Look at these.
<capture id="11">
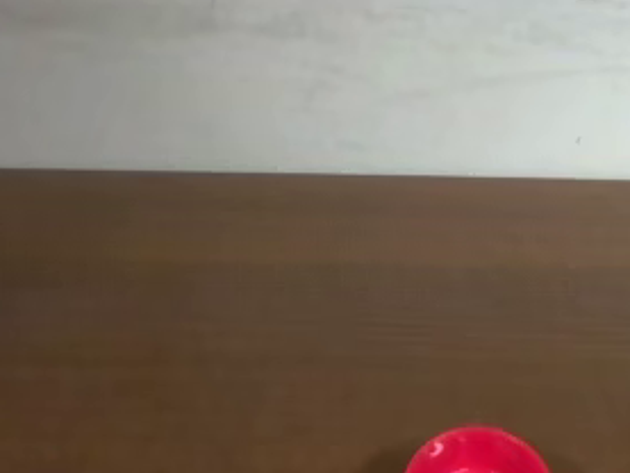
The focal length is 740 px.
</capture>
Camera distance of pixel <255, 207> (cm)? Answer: 57.2
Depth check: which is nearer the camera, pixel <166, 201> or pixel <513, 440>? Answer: pixel <513, 440>
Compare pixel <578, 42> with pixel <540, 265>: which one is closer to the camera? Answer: pixel <540, 265>
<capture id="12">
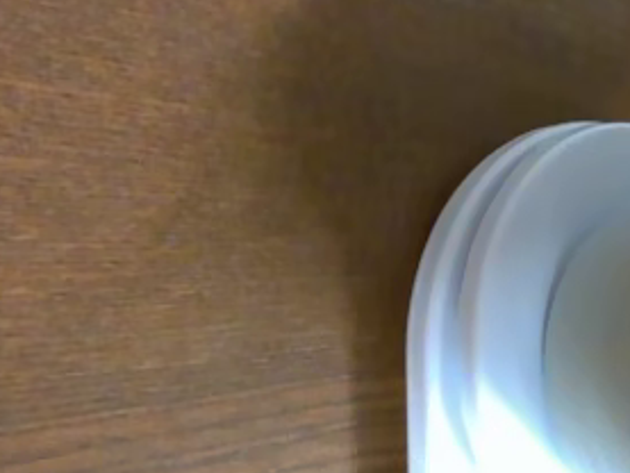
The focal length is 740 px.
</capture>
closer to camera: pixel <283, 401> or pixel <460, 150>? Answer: pixel <283, 401>
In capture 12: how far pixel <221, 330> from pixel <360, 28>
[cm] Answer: 10.2
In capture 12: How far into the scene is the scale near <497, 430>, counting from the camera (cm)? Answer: 19.7
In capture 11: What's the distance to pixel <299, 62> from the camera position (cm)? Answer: 59.1
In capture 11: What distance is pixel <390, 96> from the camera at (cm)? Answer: 59.2
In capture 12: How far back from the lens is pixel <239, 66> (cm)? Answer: 21.4
